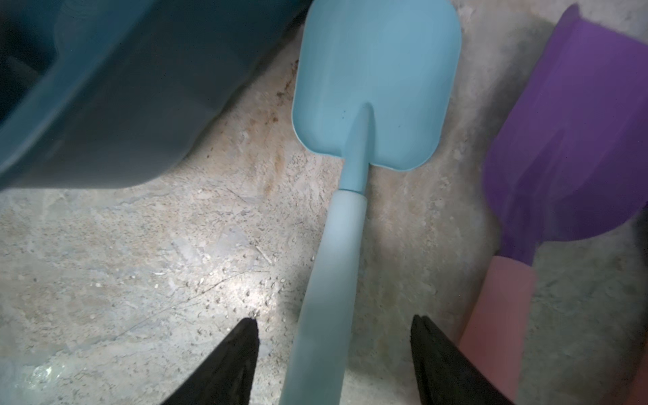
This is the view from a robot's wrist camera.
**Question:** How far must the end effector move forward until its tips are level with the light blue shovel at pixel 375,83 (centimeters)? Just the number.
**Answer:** 6.7

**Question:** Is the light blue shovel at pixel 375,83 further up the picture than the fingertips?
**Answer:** yes

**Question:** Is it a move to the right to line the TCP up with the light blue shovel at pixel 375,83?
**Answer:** yes

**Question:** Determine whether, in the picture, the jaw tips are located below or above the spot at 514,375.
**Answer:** above

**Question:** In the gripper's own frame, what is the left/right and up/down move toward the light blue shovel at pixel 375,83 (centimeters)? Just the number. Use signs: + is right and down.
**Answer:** (2.3, -8.6)

